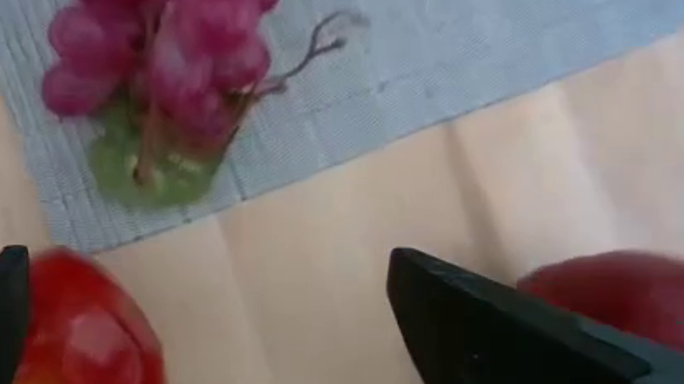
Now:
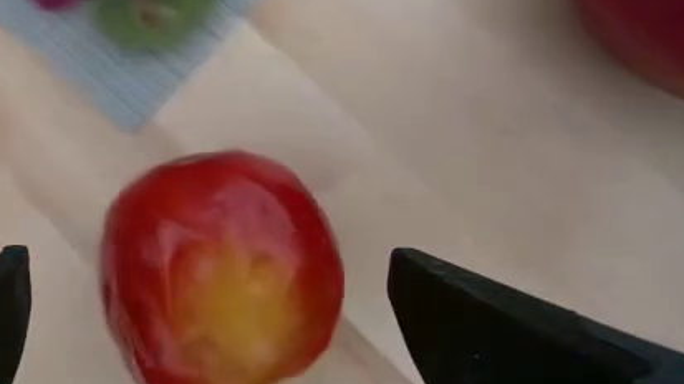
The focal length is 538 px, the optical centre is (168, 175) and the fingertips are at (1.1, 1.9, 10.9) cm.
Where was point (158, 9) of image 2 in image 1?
[151, 171]
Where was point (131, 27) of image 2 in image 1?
[119, 173]
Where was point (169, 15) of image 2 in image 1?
[158, 182]
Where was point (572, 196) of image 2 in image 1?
out of view
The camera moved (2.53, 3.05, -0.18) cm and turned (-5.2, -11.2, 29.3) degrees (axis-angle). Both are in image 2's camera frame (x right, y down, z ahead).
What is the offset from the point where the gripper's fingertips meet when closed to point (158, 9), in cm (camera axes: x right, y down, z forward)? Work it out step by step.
Same point in image 1: (151, 171)
Lens distortion: small
Without the rotation = (151, 171) rotated by (5.2, 11.2, -29.3) degrees = (240, 106)
Shift in y = 106 - 9 = 97 px
Pixels from centre = 106 - 175 = -69 px
Depth = (focal length · move down - pixels from centre · move ahead) / shift = (538 · 3.05 - (-69) · (-0.18)) / 97 = (1640.9 - 12.42) / 97 = 1628.48 / 97 = 16.8 cm
Right of the camera = (x - centre x) · depth / focal length = (158 - 168) · 16.8 / 538 = -0.3 cm
Down from the camera = (y - centre y) · depth / focal length = (9 - 175) · 16.8 / 538 = -5.2 cm
Offset = (right, down, depth) - fingertips = (-0.3, -5.2, 16.8) - (1.1, 1.9, 10.9) = (-1.4, -7.1, 5.9) cm
Would closing now pinch that exact spot? no
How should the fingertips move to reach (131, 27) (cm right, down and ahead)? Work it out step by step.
Same point in image 1: (119, 173)
Lens distortion: small
Without the rotation = (119, 173) rotated by (5.2, 11.2, -29.3) degrees = (213, 124)
Shift in y = 124 - 27 = 97 px
Pixels from centre = 124 - 175 = -51 px
Depth = (focal length · move down - pixels from centre · move ahead) / shift = (538 · 3.05 - (-51) · (-0.18)) / 97 = (1640.9 - 9.18) / 97 = 1631.72 / 97 = 16.8 cm
Right of the camera = (x - centre x) · depth / focal length = (131 - 168) · 16.8 / 538 = -1.2 cm
Down from the camera = (y - centre y) · depth / focal length = (27 - 175) · 16.8 / 538 = -4.6 cm
Offset = (right, down, depth) - fingertips = (-1.2, -4.6, 16.8) - (1.1, 1.9, 10.9) = (-2.3, -6.5, 5.9) cm
Would closing now pinch that exact spot? no
